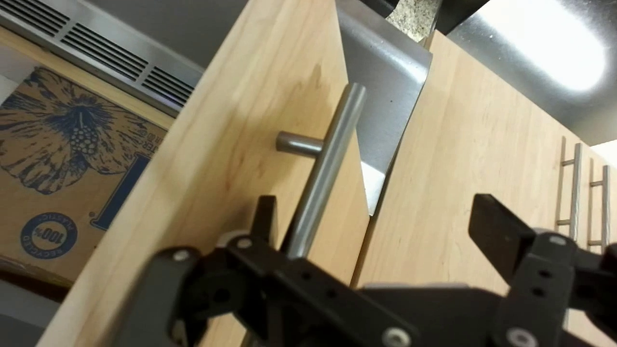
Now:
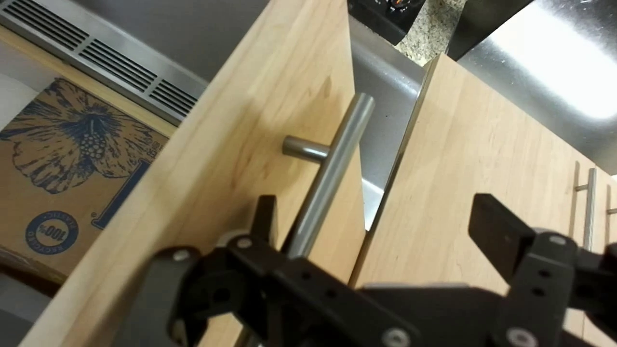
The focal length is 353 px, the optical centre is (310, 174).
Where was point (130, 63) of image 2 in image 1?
[118, 49]
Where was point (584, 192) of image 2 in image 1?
[570, 166]
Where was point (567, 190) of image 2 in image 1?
[555, 165]
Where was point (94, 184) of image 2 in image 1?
[89, 182]
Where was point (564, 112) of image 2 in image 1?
[547, 86]
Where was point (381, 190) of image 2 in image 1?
[382, 174]
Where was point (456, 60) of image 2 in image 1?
[445, 34]
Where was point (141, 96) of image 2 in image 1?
[133, 85]
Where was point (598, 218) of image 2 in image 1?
[583, 191]
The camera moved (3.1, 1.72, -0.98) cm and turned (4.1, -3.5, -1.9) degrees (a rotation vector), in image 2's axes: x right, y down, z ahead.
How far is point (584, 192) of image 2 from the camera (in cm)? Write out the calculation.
Same point in image 1: (570, 166)
Lens distortion: small
Corrected for the turn = (570, 166) rotated by (-4.1, 3.5, 1.9) degrees = (605, 201)
Shift in x = 605 − 584 = 21 px
Pixels from centre = 605 − 310 = 295 px
Depth = (focal length × move right − pixels from centre × move ahead) ÷ shift = (353 × 3.1 − 295 × (-0.98)) ÷ 21 = (1094.3 − (-289.1)) ÷ 21 = 1383.4 ÷ 21 = 65.9 cm
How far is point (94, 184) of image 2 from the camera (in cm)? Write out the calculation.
Same point in image 1: (89, 182)
Lens distortion: small
Corrected for the turn = (89, 182) rotated by (-4.1, 3.5, 1.9) degrees = (117, 200)
Shift in x = 117 − 94 = 23 px
Pixels from centre = 117 − 310 = -193 px
Depth = (focal length × move right − pixels from centre × move ahead) ÷ shift = (353 × 3.1 − (-193) × (-0.98)) ÷ 23 = (1094.3 − 189.14) ÷ 23 = 905.16 ÷ 23 = 39.4 cm
